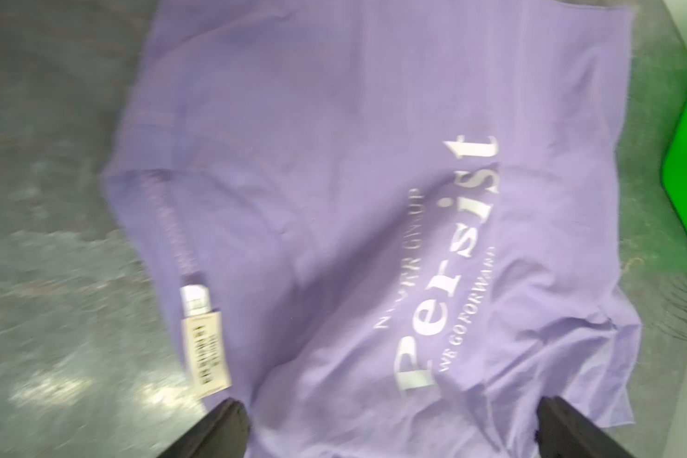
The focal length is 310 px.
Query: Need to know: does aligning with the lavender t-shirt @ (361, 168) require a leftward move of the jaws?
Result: Yep
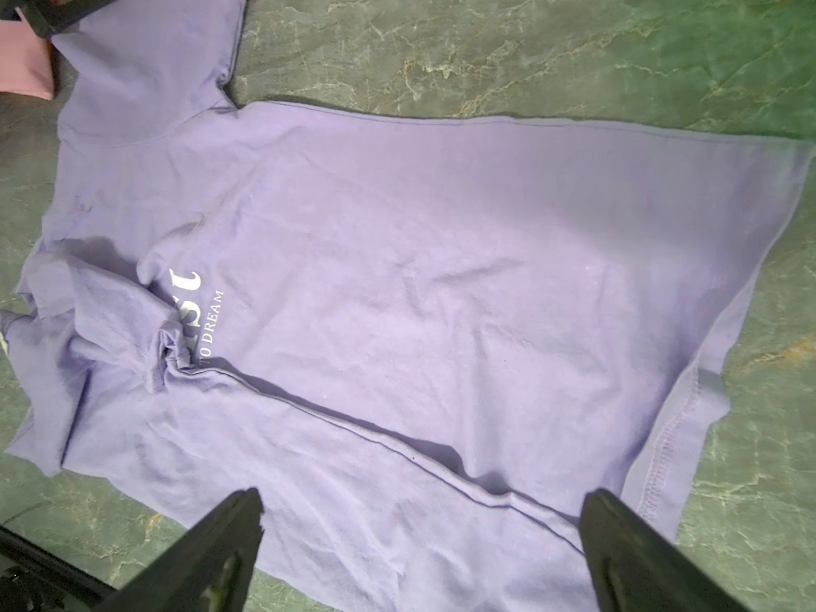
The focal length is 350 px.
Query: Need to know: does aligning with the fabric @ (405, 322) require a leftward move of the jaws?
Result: Yep
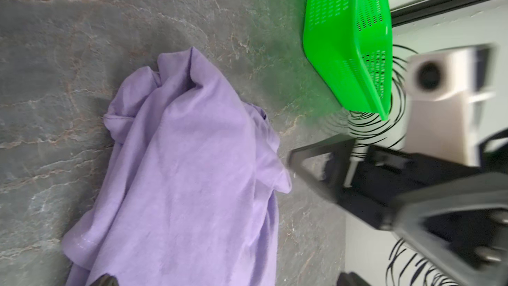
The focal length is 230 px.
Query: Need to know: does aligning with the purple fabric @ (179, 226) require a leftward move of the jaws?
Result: Yep
